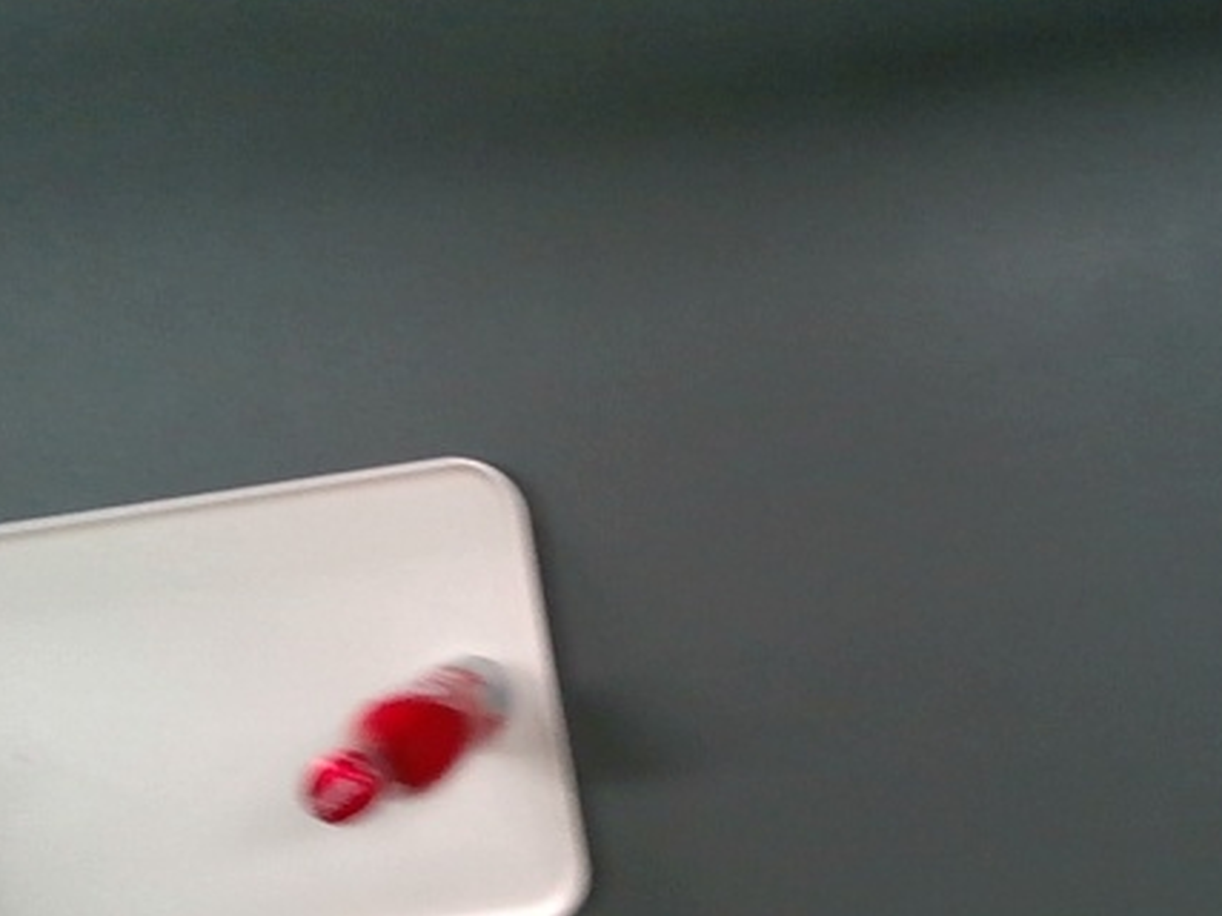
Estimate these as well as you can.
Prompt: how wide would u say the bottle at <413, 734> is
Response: Approximately 4.7 centimetres.

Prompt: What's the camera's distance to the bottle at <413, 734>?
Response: It's roughly 50.6 centimetres from the lens.

